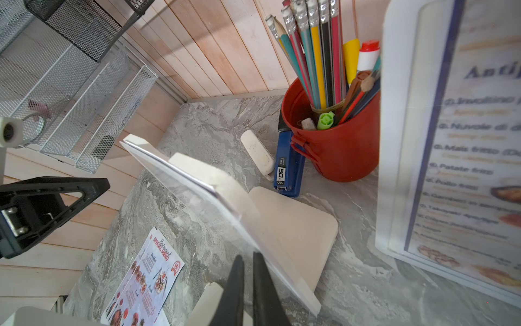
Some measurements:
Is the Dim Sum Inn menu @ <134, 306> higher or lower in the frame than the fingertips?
Lower
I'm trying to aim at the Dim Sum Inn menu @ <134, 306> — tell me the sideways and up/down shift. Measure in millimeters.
239 millimetres left / 330 millimetres down
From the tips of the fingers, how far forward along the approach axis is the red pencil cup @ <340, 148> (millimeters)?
116 millimetres
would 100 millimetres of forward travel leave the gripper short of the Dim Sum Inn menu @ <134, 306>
Yep
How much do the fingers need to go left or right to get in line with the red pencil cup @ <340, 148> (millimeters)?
95 millimetres right
